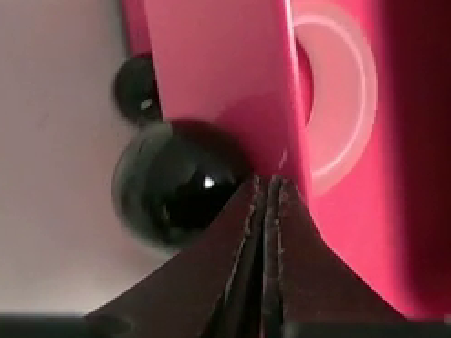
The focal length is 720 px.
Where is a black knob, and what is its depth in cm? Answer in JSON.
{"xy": [178, 174], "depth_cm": 14.9}
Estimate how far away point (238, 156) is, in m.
0.154
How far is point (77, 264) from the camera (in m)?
0.299
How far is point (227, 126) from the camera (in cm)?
15.9
